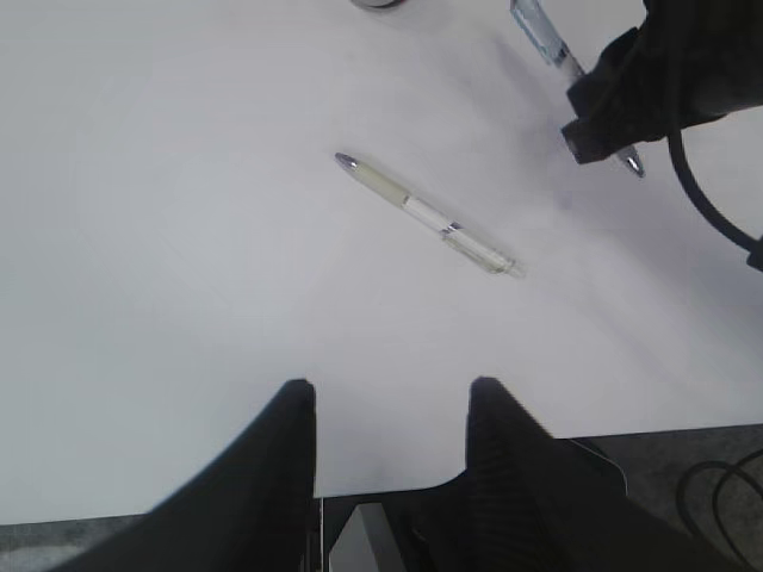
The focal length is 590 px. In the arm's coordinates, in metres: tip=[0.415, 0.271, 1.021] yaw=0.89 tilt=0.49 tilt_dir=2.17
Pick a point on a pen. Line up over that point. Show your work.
Pen: pixel (491, 261)
Spot straight below the gripper: (325, 356)
Gap right in the picture ≈ 0.107 m
Gap up in the picture ≈ 0.063 m
Picture right, in the arm's axes = (cos(yaw), sin(yaw)) = (cos(0.89), sin(0.89)) = (0.629, 0.777)
Picture up, in the arm's axes = (-sin(yaw), cos(yaw)) = (-0.777, 0.629)
Move = gap right × picture right + gap up × picture up = 0.107 × (0.629, 0.777) + 0.063 × (-0.777, 0.629) = (0.018, 0.123) m
New position = tip + move = (0.415, 0.271) + (0.018, 0.123) = (0.433, 0.394) m
Distance to move = √(0.018² + 0.123²) = 0.124 m
Lined up before moving (within 0.02 m)? 0.124 ≥ 0.02, so no
